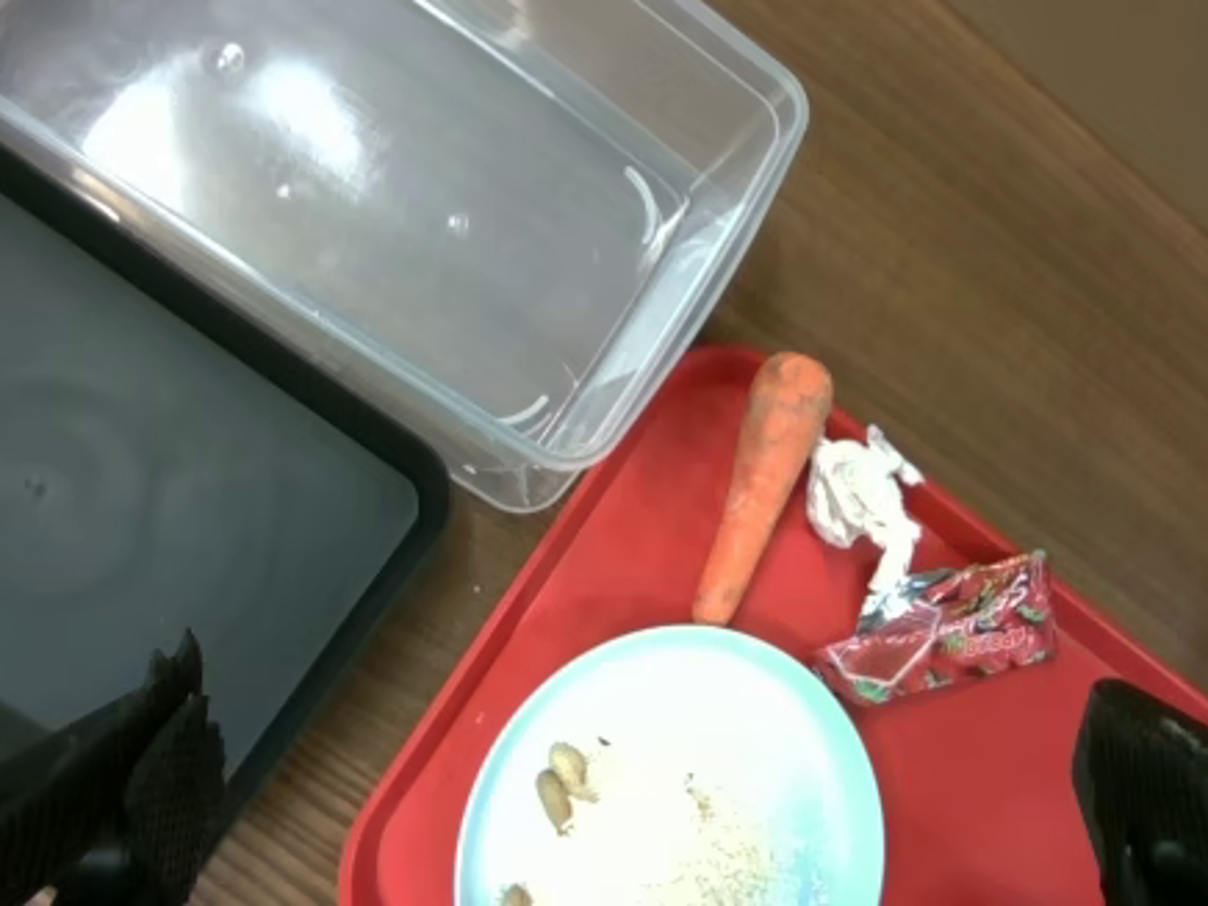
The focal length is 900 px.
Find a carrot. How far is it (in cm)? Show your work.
Pixel: (791, 389)
Opposite edges: (715, 624), (803, 358)
Size in the image = √((803 - 715)² + (624 - 358)²) = 280 px
Physical size ≈ 12.2 cm
Distance from the camera = focal length · physical size / size in the image = 900 · 12.2 / 280 = 39.2 cm
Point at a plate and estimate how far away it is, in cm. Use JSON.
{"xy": [685, 694], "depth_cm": 38.6}
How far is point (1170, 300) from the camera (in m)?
0.533
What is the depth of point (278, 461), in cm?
36.3
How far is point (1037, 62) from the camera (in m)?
0.521
